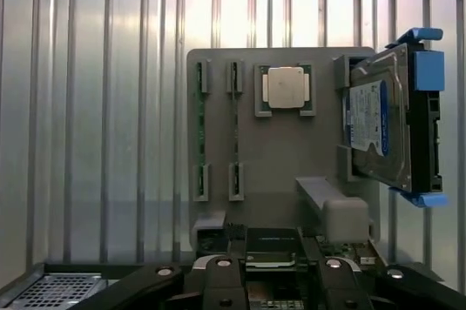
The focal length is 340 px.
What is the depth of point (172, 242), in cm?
37.1
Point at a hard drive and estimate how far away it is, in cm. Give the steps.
Pixel: (391, 104)
Endpoints: (393, 186), (395, 44)
Span in the image = √((395 − 393)² + (186 − 44)²) = 142 px
True span ≈ 10.3 cm
Depth = focal length × true span / span in the image = 340 × 10.3 / 142 = 24.7 cm
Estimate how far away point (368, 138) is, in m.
0.295
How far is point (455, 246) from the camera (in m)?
0.383
